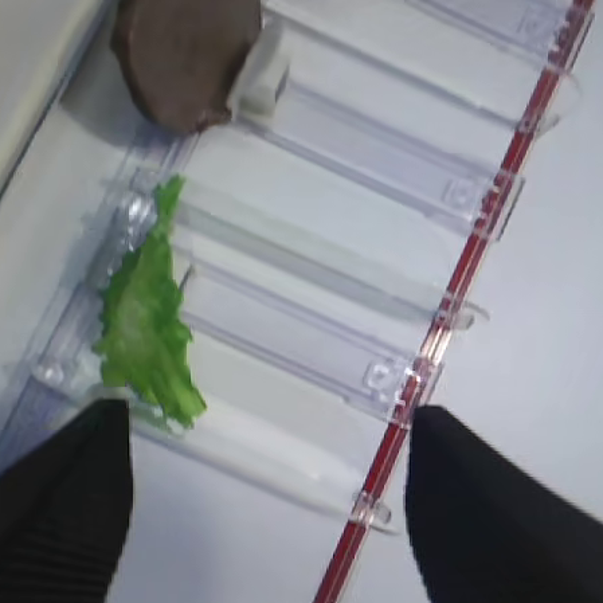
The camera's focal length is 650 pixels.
left/right distance from the fingertips to the red strip
Answer: 16.2 centimeters right
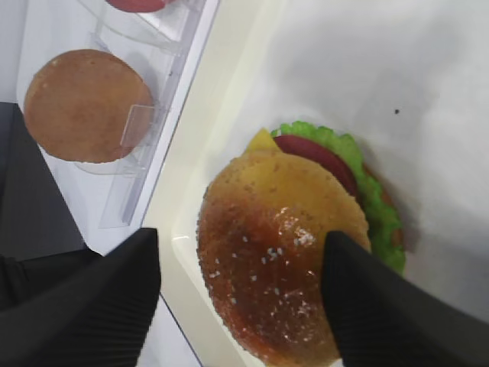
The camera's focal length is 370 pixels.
left/right distance from the fingertips to the ruffled bright green lettuce leaf
Answer: 5.8 centimeters right
